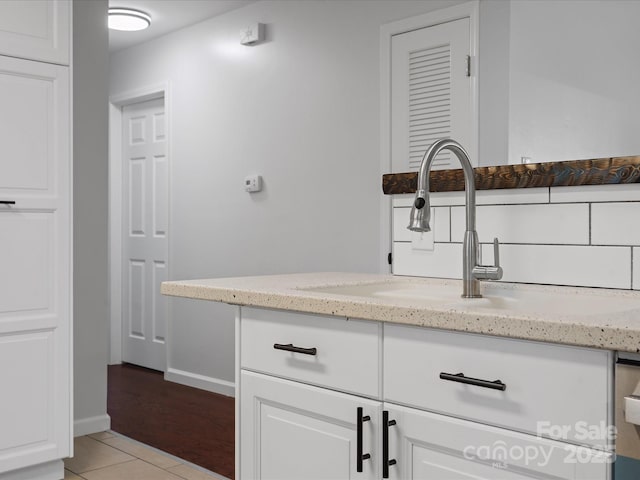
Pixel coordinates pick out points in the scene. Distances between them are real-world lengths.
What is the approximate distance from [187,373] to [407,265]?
3255 mm

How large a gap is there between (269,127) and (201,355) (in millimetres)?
1678

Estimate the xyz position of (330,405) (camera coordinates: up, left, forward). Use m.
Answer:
(-0.33, -0.02, 1.30)

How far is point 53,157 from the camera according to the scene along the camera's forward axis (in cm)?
260

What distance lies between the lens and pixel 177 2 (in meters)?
4.21

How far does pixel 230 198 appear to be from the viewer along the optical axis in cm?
439

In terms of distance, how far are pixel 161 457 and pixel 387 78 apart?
86.1 inches

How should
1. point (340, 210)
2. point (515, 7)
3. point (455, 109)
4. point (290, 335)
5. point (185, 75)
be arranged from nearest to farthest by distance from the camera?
point (290, 335) < point (515, 7) < point (455, 109) < point (340, 210) < point (185, 75)

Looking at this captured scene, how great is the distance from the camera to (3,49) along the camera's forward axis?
2453 millimetres

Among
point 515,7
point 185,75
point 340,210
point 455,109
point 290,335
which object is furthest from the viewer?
point 185,75

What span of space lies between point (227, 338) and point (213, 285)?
2893 mm

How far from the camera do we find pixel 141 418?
12.2ft

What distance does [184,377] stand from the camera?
15.4ft

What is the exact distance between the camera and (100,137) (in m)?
3.37

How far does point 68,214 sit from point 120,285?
9.61 feet

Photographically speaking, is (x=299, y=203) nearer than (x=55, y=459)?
No

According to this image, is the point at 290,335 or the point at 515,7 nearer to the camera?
the point at 290,335

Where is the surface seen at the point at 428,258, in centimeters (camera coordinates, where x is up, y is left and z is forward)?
(-5, -29, 175)

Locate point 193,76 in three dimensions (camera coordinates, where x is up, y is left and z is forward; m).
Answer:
(1.18, 0.91, 4.66)

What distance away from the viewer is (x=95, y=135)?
11.0ft

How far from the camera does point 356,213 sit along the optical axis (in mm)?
3582

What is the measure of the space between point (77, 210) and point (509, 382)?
2.76 metres
